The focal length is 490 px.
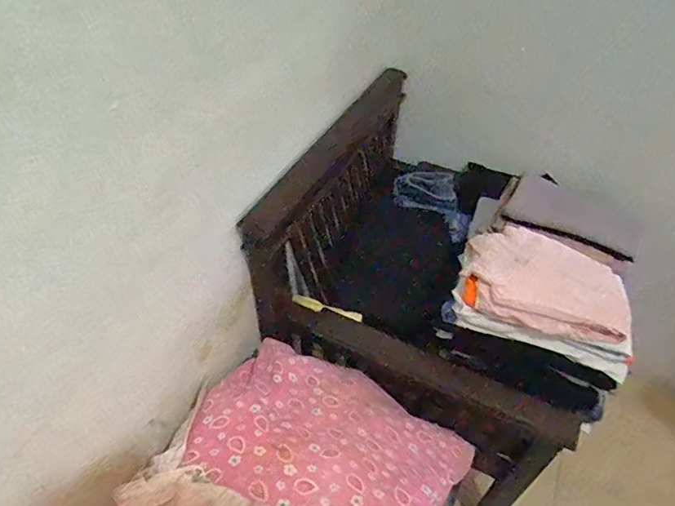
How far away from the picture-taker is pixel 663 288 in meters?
1.181

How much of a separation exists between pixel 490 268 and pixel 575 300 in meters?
0.155

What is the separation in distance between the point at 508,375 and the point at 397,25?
0.842 m

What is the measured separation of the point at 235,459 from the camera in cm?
74.7

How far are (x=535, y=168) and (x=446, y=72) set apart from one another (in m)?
0.339

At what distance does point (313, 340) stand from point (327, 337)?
1.37 inches

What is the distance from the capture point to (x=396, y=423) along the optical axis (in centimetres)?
90.4

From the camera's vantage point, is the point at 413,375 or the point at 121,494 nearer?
the point at 121,494

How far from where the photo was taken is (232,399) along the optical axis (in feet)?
2.836

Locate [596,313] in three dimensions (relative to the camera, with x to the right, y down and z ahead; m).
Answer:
(0.448, 0.106, 0.835)

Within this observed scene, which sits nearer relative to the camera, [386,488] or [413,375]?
[386,488]

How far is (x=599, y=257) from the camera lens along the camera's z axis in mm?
1068

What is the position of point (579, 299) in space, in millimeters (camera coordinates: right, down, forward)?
(427, 81, 849)

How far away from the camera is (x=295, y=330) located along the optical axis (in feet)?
3.553

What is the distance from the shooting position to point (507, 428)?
1.054 metres

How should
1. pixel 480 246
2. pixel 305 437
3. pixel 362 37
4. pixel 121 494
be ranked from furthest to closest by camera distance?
pixel 362 37 > pixel 480 246 > pixel 305 437 > pixel 121 494

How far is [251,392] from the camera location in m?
0.890

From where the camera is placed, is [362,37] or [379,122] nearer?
[362,37]

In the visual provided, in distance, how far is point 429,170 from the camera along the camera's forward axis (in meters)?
1.349

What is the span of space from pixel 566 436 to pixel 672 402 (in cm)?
62.4

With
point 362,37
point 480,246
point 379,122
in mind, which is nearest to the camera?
point 480,246

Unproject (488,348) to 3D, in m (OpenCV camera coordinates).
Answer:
(0.299, 0.190, 0.960)

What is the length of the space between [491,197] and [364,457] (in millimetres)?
826
